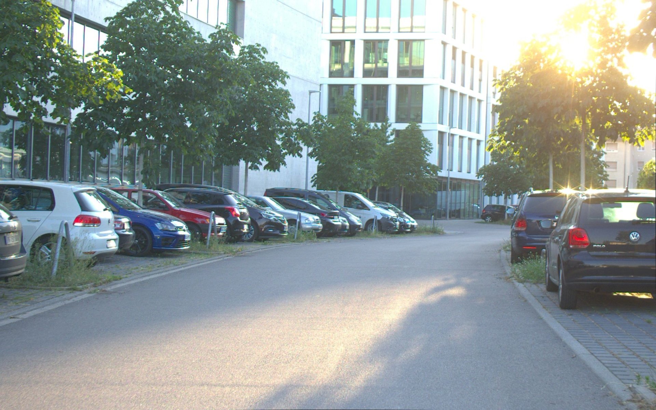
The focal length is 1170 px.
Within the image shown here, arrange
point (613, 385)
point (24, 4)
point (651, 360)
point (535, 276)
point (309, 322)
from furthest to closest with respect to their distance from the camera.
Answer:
point (535, 276)
point (24, 4)
point (309, 322)
point (651, 360)
point (613, 385)

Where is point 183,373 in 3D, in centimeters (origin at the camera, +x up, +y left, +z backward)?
(-137, 113, -930)

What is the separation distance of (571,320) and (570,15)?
23.0 ft

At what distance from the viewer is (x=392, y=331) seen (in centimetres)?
1207

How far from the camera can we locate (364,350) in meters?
10.6

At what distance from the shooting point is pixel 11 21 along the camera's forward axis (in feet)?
53.0

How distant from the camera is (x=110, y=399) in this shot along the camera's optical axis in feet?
26.5

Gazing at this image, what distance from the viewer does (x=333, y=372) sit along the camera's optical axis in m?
9.48

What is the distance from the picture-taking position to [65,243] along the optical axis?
18.7 meters

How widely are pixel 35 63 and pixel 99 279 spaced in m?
3.24

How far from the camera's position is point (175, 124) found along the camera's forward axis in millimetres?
27127

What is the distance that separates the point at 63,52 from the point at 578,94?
311 inches

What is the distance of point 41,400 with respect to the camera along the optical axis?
8.09 metres

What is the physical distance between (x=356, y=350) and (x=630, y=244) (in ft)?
14.6

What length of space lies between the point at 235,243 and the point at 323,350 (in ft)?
55.2

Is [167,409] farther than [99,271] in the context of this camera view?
No

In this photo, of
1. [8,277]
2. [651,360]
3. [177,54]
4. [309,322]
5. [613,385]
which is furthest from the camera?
[177,54]

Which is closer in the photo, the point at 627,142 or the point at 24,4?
the point at 24,4

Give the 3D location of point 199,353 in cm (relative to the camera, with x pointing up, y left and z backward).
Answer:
(-134, 112, -1040)

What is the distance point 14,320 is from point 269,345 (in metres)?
3.54

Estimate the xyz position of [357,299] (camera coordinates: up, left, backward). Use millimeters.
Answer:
(-1289, -420, -15393)

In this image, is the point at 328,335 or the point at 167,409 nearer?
the point at 167,409

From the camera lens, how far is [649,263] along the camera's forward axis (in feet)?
44.3
